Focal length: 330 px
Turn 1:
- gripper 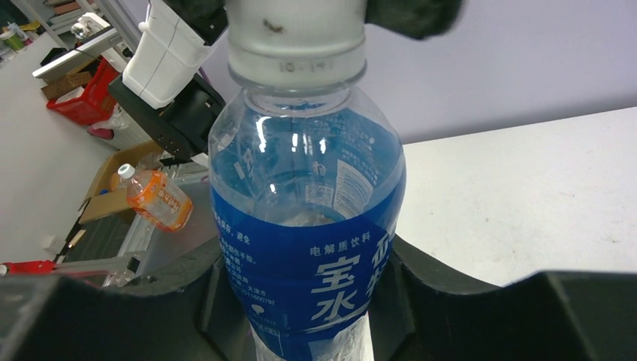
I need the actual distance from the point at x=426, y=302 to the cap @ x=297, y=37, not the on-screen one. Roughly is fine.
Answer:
56 millimetres.
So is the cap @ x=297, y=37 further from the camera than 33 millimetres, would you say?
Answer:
Yes.
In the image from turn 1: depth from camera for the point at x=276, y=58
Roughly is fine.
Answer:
67 millimetres.
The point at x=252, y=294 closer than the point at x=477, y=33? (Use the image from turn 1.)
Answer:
Yes.
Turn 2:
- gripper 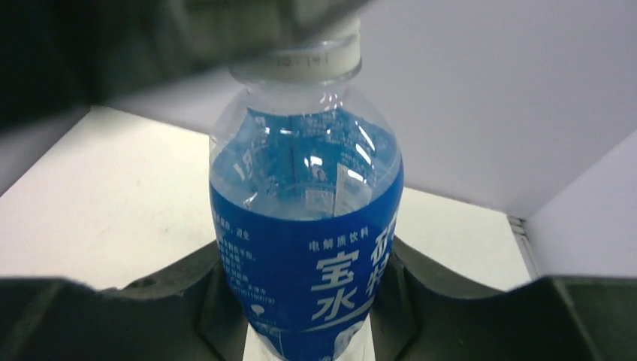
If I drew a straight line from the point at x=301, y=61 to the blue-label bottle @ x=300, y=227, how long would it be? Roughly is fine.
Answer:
35 millimetres.
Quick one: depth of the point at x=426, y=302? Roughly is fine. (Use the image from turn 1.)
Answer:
60 millimetres.
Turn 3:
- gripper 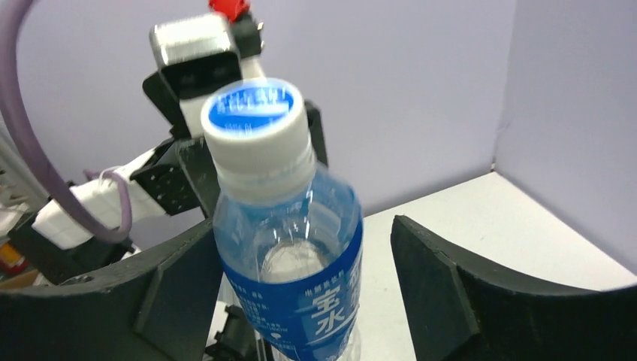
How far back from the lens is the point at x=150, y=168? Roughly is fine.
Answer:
301 millimetres.
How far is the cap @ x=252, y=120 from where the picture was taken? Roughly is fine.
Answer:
90 millimetres.
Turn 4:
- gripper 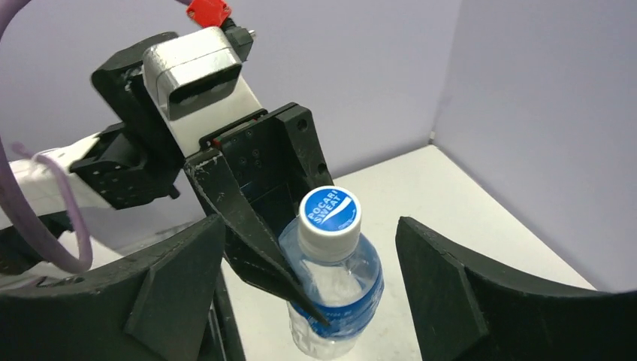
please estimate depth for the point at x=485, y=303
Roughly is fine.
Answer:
71 millimetres.
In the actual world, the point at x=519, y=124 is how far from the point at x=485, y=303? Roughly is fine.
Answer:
779 millimetres.
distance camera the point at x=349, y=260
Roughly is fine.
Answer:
172 millimetres.
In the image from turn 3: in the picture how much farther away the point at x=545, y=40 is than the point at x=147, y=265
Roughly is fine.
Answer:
578 millimetres.
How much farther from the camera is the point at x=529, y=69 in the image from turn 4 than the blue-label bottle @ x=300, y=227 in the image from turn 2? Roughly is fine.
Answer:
577 millimetres.
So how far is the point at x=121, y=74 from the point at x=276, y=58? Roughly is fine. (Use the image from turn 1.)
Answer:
391 millimetres.
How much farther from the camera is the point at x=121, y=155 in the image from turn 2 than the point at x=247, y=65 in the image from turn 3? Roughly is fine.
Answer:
500 millimetres.
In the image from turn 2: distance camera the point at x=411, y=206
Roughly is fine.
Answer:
823 millimetres.
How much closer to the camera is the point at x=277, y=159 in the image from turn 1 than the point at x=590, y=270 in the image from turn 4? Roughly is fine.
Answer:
595 millimetres.
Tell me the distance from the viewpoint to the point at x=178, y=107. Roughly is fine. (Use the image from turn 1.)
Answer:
418 millimetres.
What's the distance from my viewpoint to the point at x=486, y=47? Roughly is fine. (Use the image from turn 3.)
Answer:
731 millimetres.
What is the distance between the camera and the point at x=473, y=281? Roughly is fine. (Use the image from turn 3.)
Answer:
75 millimetres.
